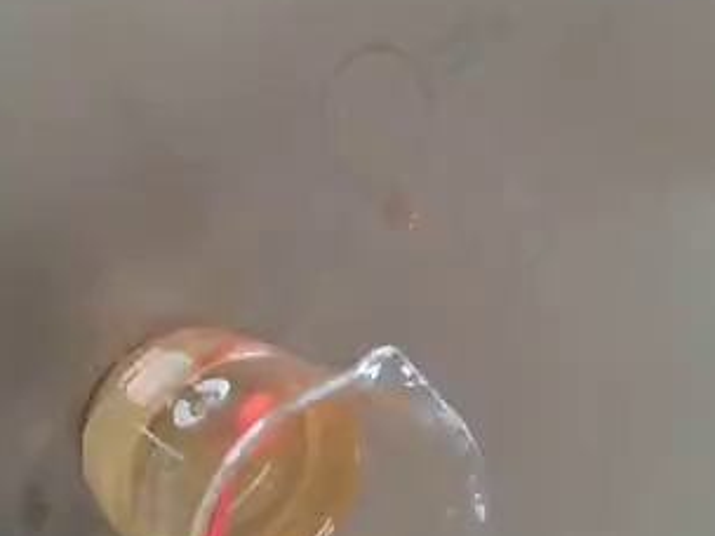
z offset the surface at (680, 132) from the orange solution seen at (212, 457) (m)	0.175
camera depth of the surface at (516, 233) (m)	0.336
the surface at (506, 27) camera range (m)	0.323
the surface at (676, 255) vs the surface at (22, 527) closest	surface at (22, 527)
